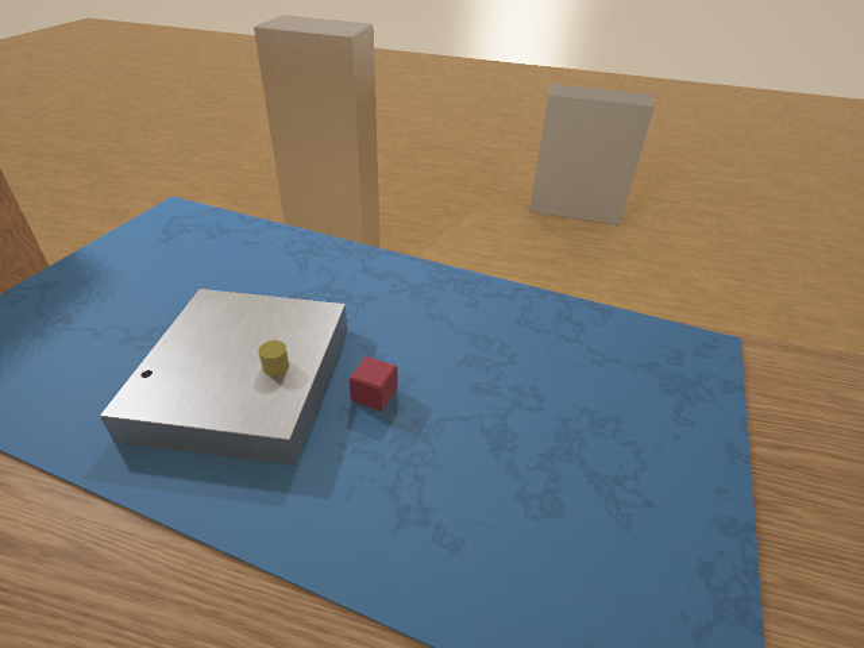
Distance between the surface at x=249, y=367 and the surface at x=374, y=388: 0.091 meters
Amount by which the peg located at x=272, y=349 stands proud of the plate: 0.016 meters
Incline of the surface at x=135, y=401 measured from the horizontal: 0 deg
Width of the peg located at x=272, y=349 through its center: 0.019 meters
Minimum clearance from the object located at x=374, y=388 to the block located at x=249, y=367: 0.023 meters
